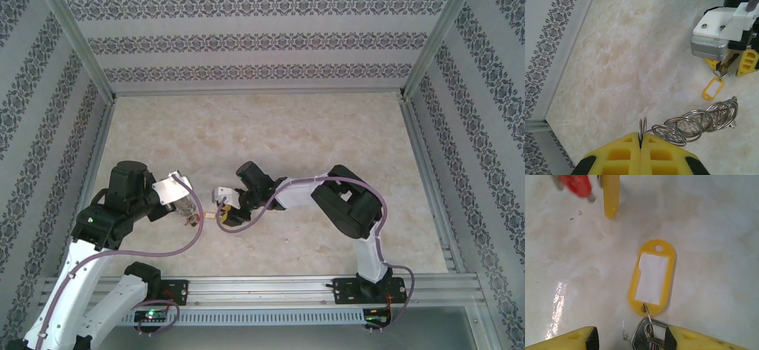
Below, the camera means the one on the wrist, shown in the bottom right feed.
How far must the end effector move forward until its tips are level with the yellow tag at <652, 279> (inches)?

Approximately 1.3 inches.

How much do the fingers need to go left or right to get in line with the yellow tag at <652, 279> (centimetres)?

Just about 1.2 centimetres right.

